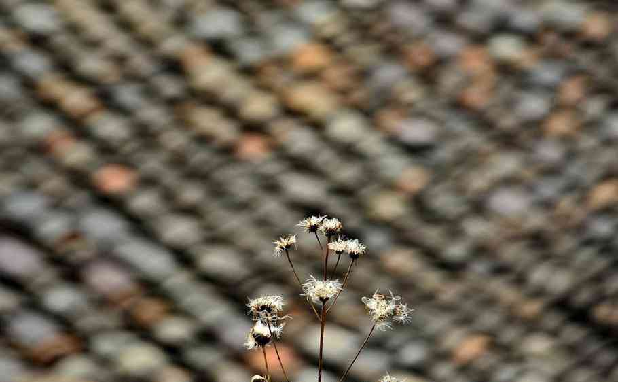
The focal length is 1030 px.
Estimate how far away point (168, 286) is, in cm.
43.4
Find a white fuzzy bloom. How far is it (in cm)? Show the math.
Location: (386, 310)
Edges: (360, 300), (409, 317)
Apparent size = sqrt((409 - 360)^2 + (317 - 300)^2) = 52 px
Real size ≈ 2.1 cm
Distance = focal length * real size / apparent size = 1030 * 2.1 / 52 = 41.6 cm
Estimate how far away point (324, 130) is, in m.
0.464
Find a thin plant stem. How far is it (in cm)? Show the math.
Location: (300, 283)
Edges: (285, 250), (318, 319)
Apparent size = sqrt((318 - 285)^2 + (319 - 250)^2) = 76 px
Real size ≈ 3.2 cm
Distance = focal length * real size / apparent size = 1030 * 3.2 / 76 = 43.4 cm
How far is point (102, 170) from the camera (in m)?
0.436
